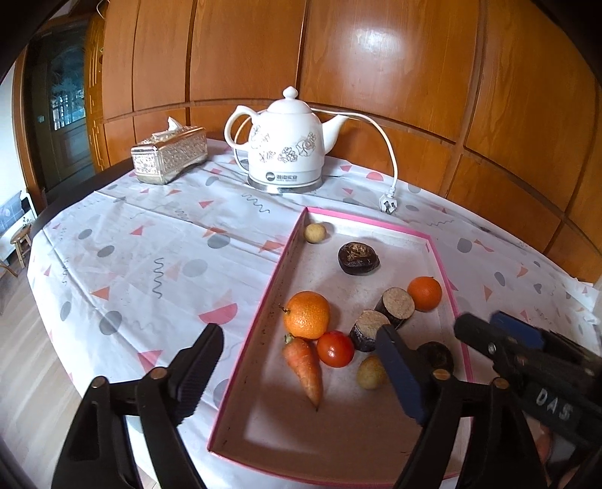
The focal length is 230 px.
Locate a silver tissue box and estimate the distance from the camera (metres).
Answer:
(169, 154), 0.406 metres

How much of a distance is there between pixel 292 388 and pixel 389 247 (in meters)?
0.229

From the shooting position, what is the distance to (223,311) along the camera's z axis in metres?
0.209

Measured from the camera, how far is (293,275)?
0.817 ft

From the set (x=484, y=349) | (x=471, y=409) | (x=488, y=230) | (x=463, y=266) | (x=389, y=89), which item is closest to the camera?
(x=471, y=409)

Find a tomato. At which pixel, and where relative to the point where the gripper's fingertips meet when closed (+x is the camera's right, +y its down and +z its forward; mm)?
(335, 349), offset (28, 30, 33)

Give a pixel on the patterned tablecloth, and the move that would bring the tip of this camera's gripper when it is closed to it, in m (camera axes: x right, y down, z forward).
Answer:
(151, 256), offset (-0.192, -0.043, 0.127)

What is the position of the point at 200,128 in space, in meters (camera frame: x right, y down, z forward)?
(-0.240, -0.327, 0.462)

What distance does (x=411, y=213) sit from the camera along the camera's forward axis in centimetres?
40.7

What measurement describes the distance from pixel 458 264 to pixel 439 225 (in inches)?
4.45

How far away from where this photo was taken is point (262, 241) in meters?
0.295

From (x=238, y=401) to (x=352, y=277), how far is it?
0.576ft

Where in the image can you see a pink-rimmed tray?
(263, 316)

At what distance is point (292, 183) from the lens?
1.315 ft

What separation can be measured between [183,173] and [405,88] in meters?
0.532

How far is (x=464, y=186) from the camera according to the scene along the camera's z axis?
16.09 inches

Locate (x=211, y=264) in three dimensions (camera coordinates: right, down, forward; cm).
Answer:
(-10.1, 0.3, 25.6)

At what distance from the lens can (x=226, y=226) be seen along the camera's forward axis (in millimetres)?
315

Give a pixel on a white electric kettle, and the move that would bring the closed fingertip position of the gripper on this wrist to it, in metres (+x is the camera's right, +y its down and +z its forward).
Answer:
[288, 149], offset (-0.017, -0.225, 0.224)

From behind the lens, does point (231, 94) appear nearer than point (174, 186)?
No

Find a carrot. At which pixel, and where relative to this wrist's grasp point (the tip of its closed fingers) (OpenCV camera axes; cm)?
(306, 367), offset (0.6, 4.3, 2.9)

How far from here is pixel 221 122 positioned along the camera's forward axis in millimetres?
554

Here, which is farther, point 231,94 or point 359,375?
point 231,94
